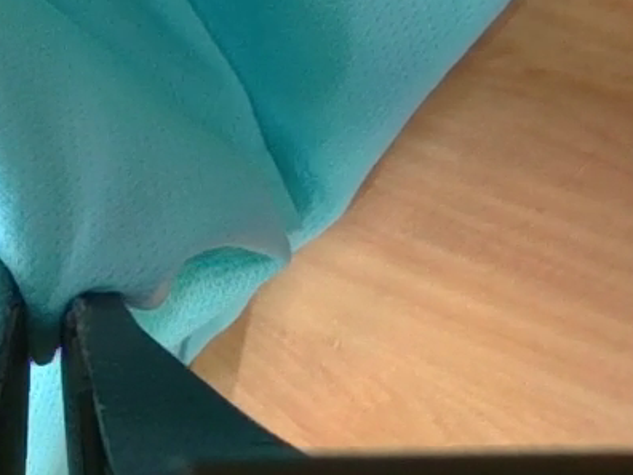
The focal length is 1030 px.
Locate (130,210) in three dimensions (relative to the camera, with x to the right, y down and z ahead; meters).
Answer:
(-0.024, -0.003, 0.134)

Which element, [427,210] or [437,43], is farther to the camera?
[427,210]

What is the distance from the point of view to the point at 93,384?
0.091 meters

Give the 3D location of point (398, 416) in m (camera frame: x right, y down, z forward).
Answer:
(0.014, 0.033, 0.207)

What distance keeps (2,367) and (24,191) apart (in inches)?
1.44

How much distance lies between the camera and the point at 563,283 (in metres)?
0.178

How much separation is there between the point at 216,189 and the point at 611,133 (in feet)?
0.191

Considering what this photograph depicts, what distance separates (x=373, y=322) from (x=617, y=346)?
0.041m

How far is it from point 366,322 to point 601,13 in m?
0.072

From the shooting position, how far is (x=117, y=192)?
5.25 inches

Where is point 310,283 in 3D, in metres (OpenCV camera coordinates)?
(-0.002, 0.008, 0.200)

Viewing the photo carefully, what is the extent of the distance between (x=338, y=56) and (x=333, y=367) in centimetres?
7.0

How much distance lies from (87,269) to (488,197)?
0.241ft

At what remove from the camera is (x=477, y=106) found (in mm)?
168

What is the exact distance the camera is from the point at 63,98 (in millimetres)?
133

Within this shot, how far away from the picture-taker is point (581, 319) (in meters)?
0.180

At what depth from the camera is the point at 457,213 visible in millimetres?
179

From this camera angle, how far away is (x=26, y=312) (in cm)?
11.5

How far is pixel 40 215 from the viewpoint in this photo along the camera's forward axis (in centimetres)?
12.6
